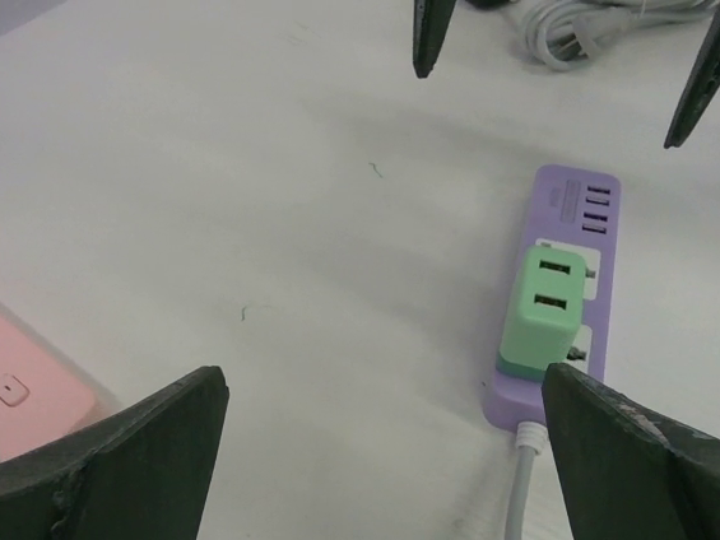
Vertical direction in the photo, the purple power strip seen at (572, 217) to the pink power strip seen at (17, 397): down.
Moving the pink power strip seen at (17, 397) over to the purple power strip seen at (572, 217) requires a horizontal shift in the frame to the right.
